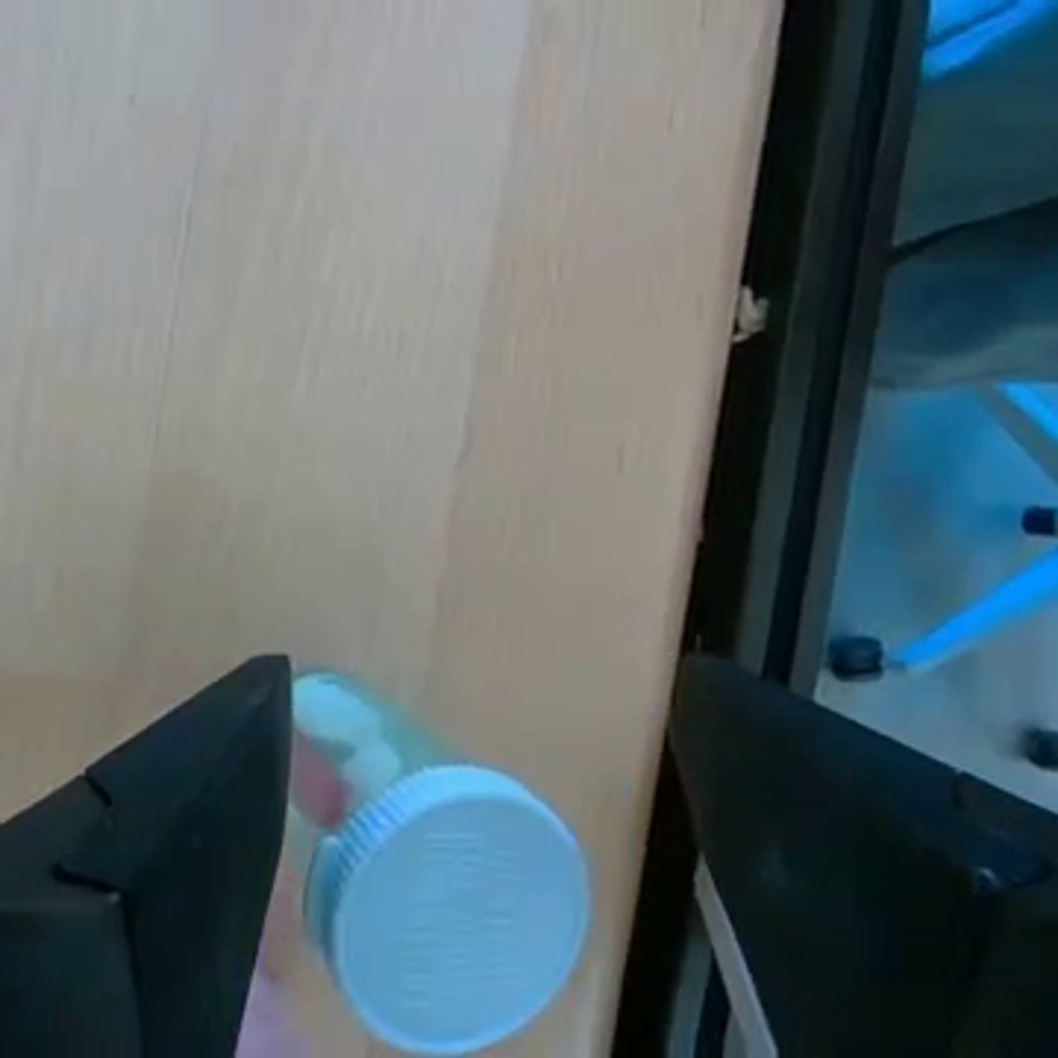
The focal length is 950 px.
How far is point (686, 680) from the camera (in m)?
0.098
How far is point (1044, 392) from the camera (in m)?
1.219
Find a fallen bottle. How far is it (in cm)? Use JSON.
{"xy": [436, 862], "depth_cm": 8.8}
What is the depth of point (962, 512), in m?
1.253
